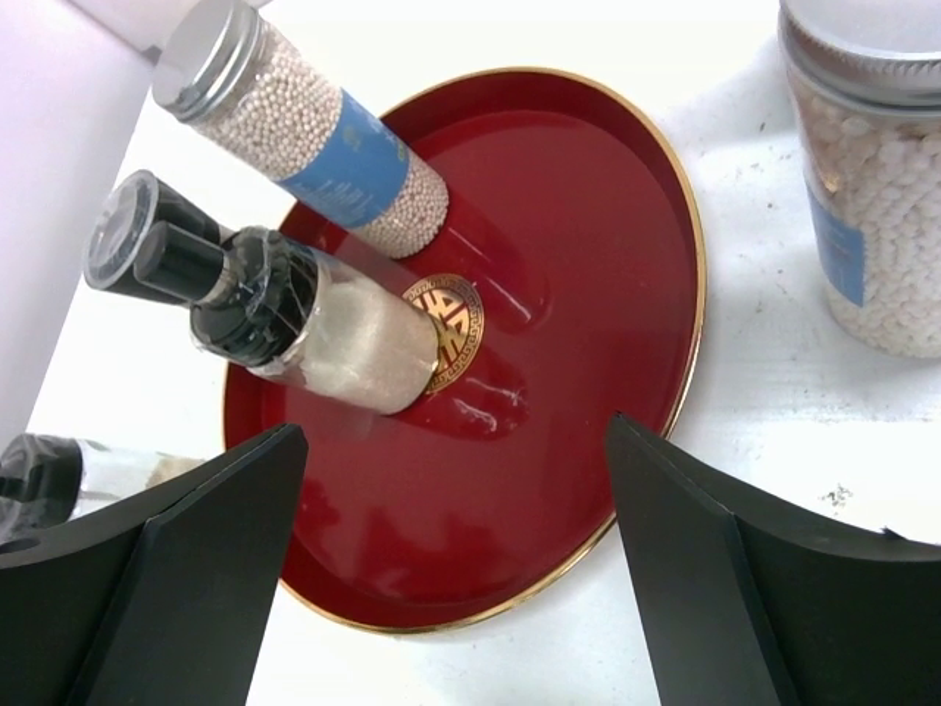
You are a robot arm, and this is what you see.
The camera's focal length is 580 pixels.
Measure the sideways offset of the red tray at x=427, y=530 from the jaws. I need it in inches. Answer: 0.7 in to the left to line up with the red tray at x=427, y=530.
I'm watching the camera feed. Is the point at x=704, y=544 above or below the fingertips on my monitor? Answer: In the shot, the point at x=704, y=544 is below the fingertips.
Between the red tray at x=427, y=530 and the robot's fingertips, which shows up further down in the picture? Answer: In the picture, the red tray at x=427, y=530 appears further down.
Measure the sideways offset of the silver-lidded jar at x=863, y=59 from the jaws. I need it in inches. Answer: 2.7 in to the right to line up with the silver-lidded jar at x=863, y=59.
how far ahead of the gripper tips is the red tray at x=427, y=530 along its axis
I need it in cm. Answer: 3.7 cm in the pointing direction.
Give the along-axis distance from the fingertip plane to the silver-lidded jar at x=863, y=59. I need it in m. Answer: Estimated 0.015 m.
